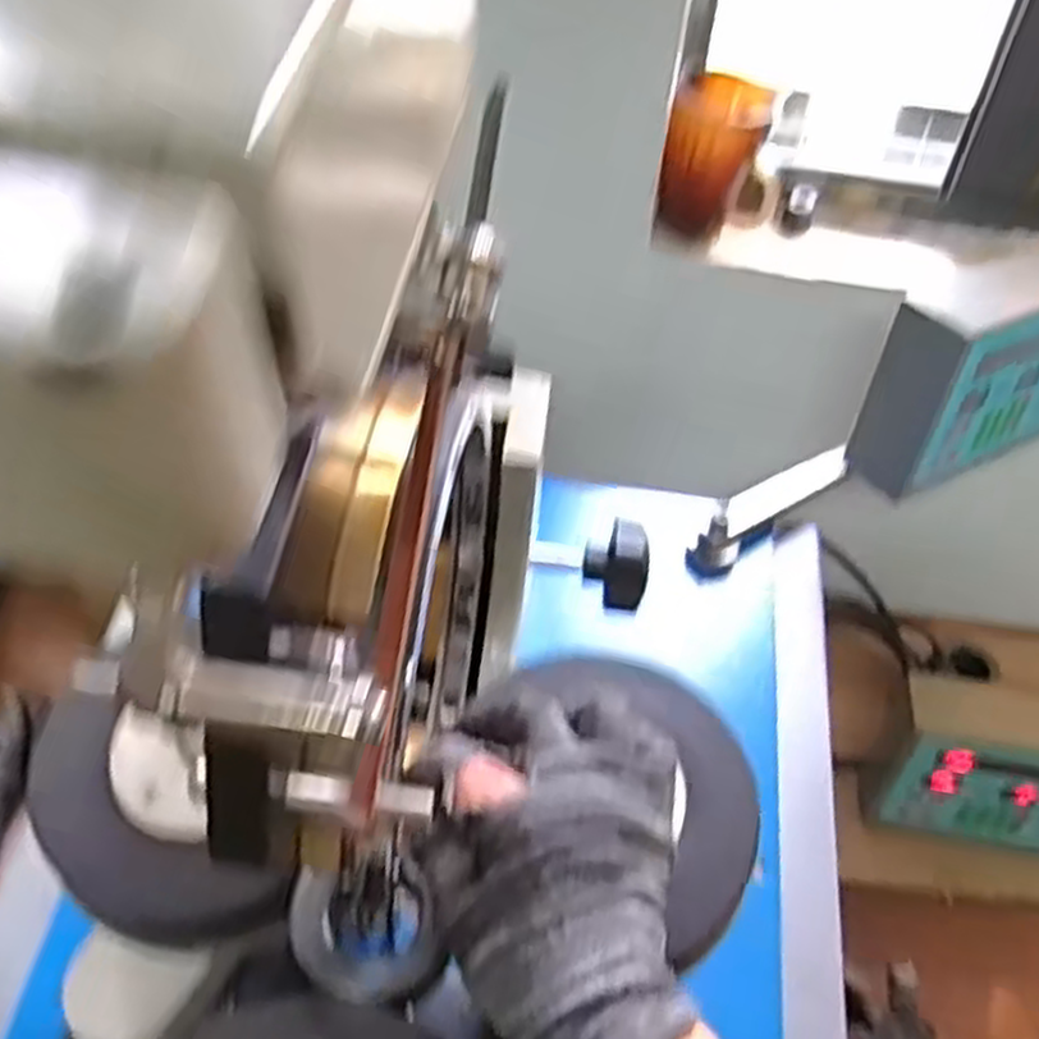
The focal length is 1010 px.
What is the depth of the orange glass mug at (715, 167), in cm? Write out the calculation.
Endpoints: (734, 76), (680, 240)
Actual size ≈ 13.9 cm
Size in pixels = sqrt((734 - 680)^2 + (240 - 76)^2) = 173 px
Distance from the camera = focal length * actual size / size in pixels = 1010 * 13.9 / 173 = 81.2 cm
